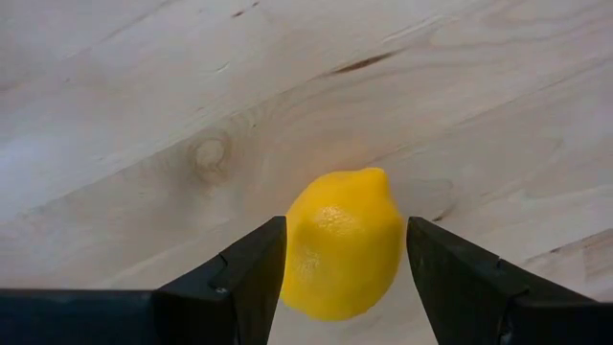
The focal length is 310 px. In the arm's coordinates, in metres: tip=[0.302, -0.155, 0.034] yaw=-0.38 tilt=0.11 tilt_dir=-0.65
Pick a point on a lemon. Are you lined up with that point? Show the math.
Lemon: at (346, 223)
Spot straight below the gripper: (335, 222)
Gap right in the image: about 0.004 m
Gap up in the image: about 0.001 m
Image right, in the arm's axes = (cos(yaw), sin(yaw)) = (cos(-0.38), sin(-0.38)) = (0.929, -0.371)
Image up, in the arm's axes = (-sin(yaw), cos(yaw)) = (0.371, 0.929)
Move = gap right * image right + gap up * image up = 0.004 * (0.929, -0.371) + 0.001 * (0.371, 0.929) = (0.004, -0.001) m
Goal = tip + move = (0.302, -0.155) + (0.004, -0.001) = (0.306, -0.156) m
Distance to move = sqrt(0.004^2 + (-0.001)^2) = 0.004 m
Lined up (within 0.02 m)? 0.004 < 0.02, so yes
